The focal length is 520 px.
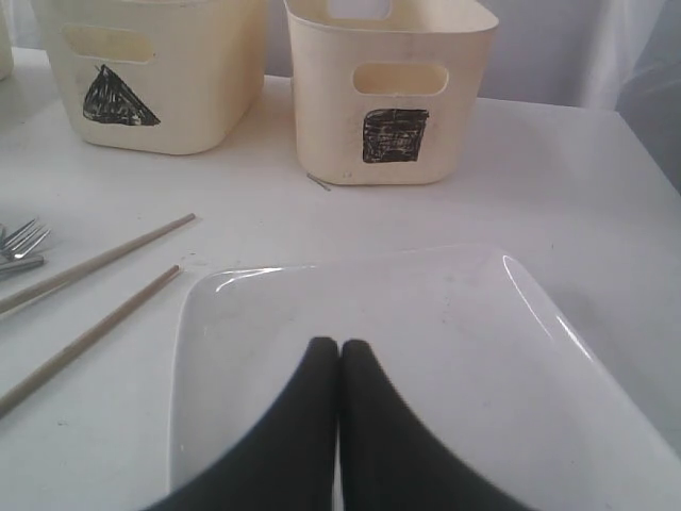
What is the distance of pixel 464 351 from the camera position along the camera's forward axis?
34.3 cm

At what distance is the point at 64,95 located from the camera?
50.9 centimetres

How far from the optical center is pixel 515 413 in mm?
307

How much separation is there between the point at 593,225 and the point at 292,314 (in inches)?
11.52

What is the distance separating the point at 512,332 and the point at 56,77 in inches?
18.00

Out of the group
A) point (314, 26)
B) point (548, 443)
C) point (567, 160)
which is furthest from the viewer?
point (567, 160)

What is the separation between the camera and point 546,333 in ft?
1.176

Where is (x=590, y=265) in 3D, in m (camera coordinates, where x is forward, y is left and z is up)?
(0.427, -0.203, -0.027)

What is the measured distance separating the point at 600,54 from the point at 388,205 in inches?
17.95

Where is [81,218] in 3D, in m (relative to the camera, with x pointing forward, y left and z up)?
(0.448, 0.218, 0.012)

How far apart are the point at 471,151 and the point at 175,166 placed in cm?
32.1

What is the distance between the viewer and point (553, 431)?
0.298 metres

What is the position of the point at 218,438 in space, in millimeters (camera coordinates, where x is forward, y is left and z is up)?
(287, 65, -112)

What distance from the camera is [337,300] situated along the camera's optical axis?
0.378 m

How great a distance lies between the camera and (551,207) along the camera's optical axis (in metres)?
0.499

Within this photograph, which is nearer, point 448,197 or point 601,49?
point 448,197

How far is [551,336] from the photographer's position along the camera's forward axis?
0.356 m

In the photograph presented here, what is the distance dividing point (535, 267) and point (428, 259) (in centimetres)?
8.8

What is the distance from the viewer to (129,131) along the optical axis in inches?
20.80

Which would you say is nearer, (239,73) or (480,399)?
(480,399)

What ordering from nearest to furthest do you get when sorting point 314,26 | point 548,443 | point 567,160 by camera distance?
point 548,443 < point 314,26 < point 567,160

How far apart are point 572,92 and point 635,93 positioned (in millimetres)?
93

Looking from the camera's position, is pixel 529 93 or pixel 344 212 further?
pixel 529 93
